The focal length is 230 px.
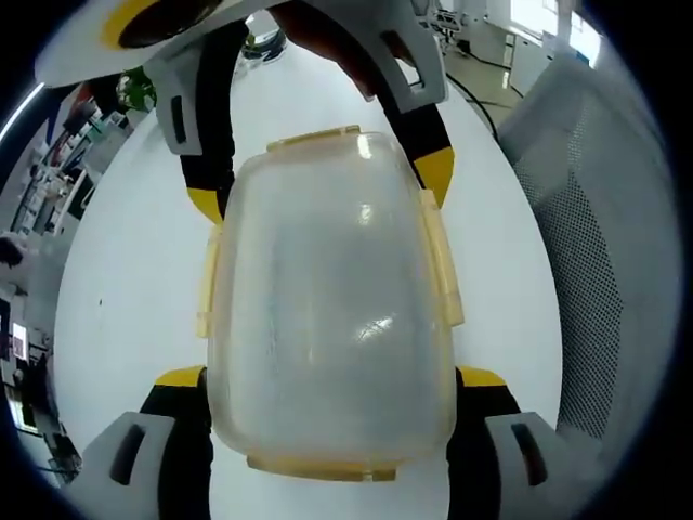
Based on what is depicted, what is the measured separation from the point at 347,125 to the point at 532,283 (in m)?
0.26

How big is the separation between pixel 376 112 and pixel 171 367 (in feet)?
1.23

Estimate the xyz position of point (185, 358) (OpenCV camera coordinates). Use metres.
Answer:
(-0.148, 0.090, 0.168)

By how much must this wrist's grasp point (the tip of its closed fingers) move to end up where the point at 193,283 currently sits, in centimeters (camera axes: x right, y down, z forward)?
(-14.6, -3.0, 7.2)

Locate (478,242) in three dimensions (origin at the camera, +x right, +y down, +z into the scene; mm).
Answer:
(110, -17, 161)

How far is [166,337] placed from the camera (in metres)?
0.18

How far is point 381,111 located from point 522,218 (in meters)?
0.21

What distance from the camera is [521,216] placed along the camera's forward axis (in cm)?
16.2

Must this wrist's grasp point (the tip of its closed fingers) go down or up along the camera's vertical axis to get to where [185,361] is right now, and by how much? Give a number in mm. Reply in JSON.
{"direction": "down", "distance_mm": 43}

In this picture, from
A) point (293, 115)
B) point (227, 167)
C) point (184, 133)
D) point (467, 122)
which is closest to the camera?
point (184, 133)

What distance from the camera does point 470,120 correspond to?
0.715 ft

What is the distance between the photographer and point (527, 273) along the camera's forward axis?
0.14m

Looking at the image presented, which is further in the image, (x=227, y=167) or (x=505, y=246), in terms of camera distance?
(x=505, y=246)

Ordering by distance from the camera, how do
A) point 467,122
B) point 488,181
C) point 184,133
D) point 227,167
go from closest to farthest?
point 184,133 < point 227,167 < point 488,181 < point 467,122

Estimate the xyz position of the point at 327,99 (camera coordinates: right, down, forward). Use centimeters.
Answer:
(-2.1, -24.2, 27.6)

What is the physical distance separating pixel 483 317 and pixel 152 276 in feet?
1.14

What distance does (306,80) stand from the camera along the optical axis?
0.32 m

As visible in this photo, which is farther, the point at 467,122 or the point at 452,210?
the point at 467,122

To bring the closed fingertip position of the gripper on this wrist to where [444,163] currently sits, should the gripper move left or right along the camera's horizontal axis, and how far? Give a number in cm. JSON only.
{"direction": "right", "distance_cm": 4.9}

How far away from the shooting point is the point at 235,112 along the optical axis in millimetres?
326

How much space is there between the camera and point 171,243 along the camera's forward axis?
0.740ft

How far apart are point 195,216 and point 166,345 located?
152 millimetres

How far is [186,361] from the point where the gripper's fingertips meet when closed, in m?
0.16

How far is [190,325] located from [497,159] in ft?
1.18

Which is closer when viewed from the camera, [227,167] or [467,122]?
[227,167]

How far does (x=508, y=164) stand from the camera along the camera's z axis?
7.28 inches

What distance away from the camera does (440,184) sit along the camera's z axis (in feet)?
0.33
